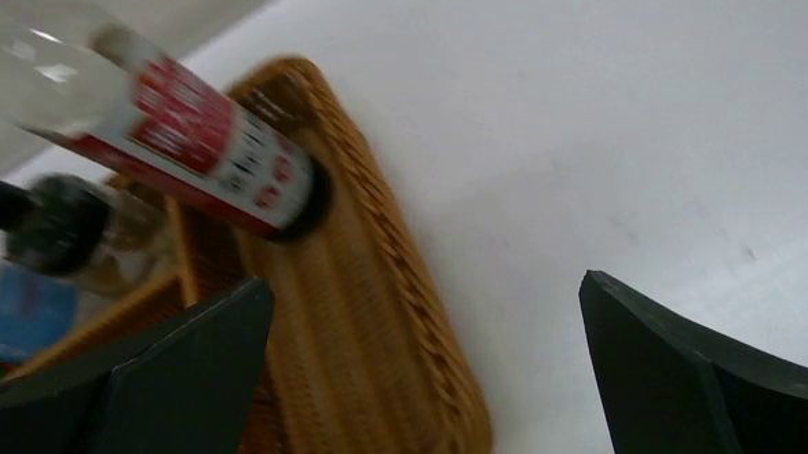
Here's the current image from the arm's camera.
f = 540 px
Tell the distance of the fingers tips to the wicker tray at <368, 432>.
~175 millimeters.
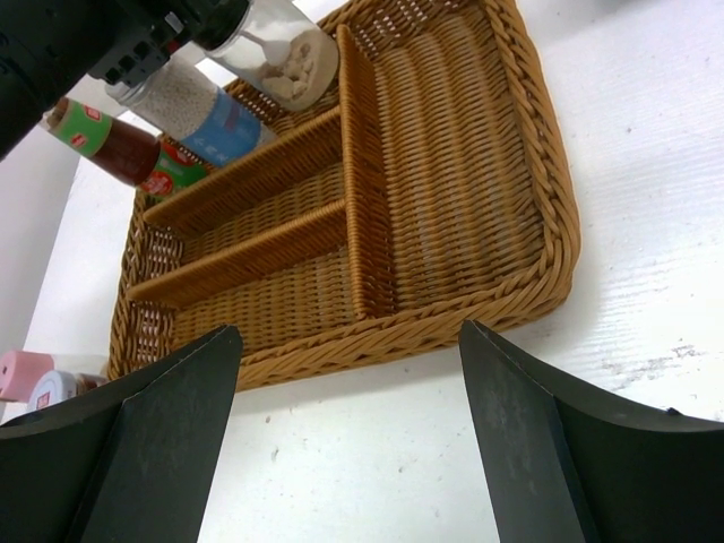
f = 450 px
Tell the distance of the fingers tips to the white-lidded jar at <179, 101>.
~287 millimeters.
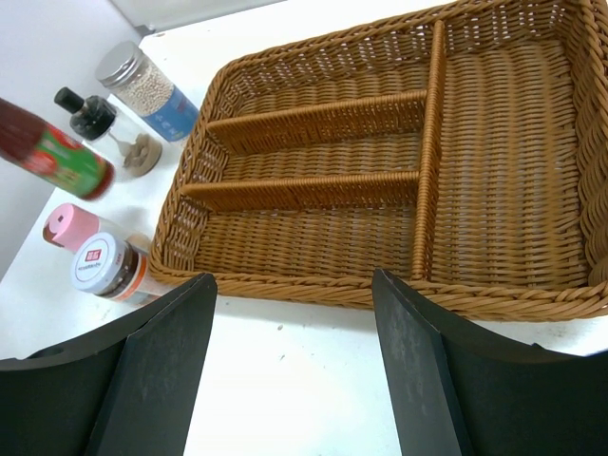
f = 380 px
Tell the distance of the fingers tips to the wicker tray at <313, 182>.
~195 millimeters.
